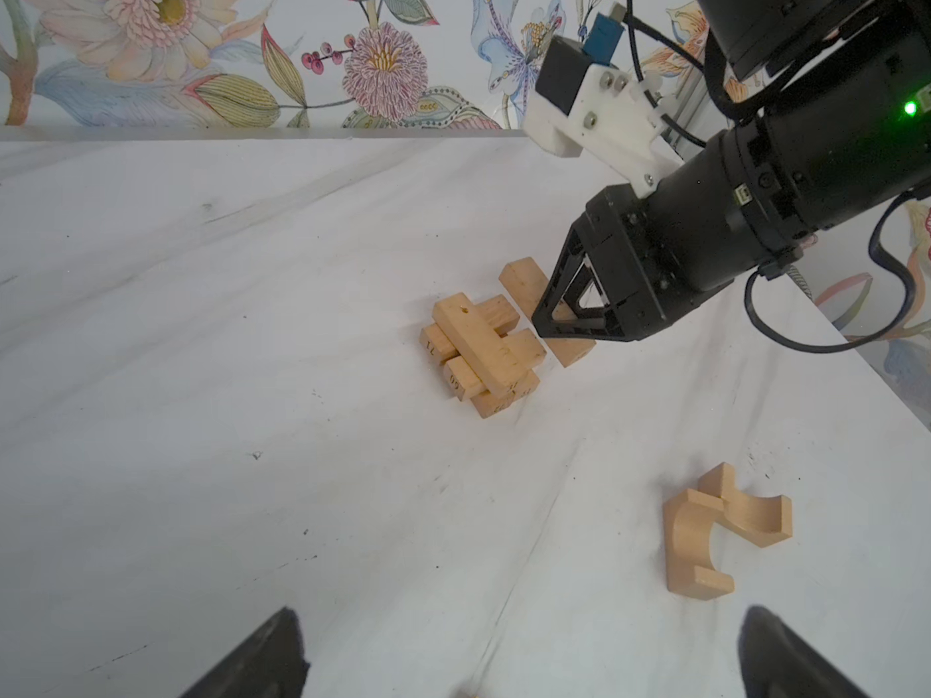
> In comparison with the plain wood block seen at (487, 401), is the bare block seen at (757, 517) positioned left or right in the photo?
right
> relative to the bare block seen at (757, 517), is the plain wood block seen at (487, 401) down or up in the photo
up
